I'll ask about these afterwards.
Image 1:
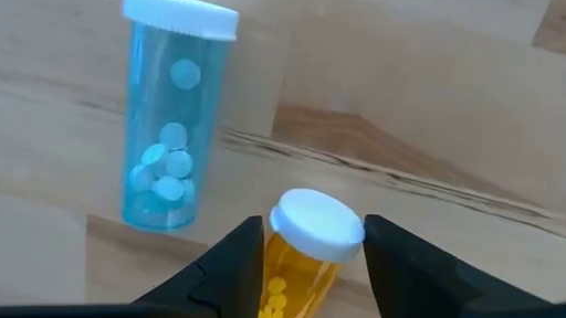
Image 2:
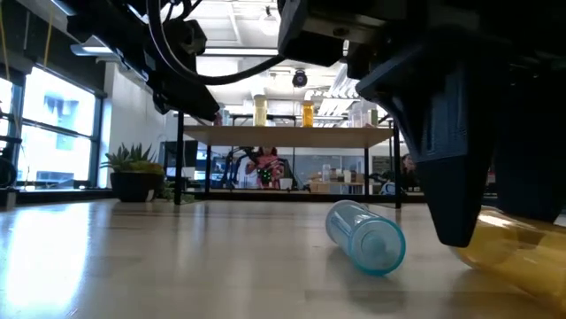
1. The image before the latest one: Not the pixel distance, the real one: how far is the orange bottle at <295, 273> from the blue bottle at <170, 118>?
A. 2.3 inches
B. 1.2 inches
A
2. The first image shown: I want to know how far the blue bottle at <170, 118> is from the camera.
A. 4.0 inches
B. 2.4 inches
A
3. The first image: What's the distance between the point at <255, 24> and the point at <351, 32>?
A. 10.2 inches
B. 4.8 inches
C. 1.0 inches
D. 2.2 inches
C
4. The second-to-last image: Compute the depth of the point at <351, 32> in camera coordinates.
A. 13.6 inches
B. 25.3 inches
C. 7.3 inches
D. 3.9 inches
D
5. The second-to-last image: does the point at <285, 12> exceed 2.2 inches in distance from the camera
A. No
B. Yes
B
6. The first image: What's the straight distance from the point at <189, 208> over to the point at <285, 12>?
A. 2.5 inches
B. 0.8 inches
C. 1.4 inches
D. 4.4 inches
A
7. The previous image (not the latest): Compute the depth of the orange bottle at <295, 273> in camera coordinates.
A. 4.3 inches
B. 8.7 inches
A
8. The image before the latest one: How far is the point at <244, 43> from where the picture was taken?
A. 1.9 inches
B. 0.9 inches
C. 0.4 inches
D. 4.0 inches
D
